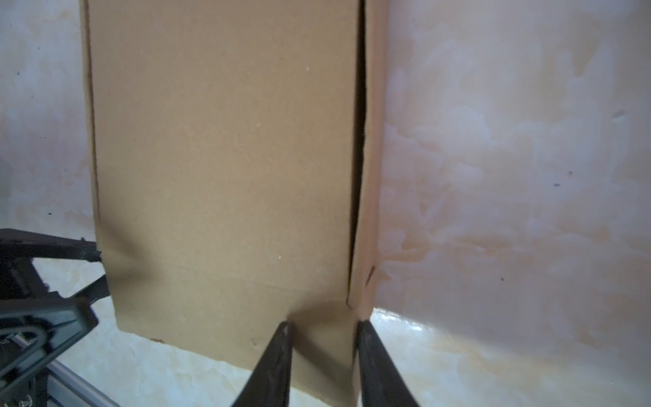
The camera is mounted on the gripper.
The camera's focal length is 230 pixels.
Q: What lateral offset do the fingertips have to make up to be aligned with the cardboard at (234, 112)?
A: left 1.4 in
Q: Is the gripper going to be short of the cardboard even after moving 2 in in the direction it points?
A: nope
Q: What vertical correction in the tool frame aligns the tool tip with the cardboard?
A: up 3.0 in
